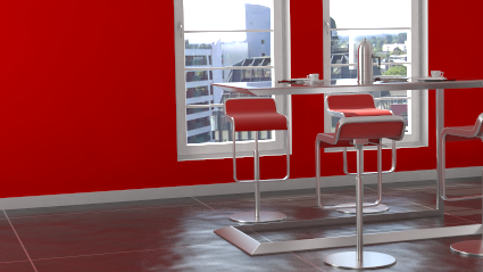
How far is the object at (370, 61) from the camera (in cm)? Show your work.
Edges: (366, 38), (367, 84)
Physical span ≈ 30.4 cm
Span in the image = √((367 - 366)² + (84 - 38)²) = 46 px
Focal length ≈ 1010 px
Depth = focal length · physical span / span in the image = 1010 · 30.4 / 46 = 667.5 cm
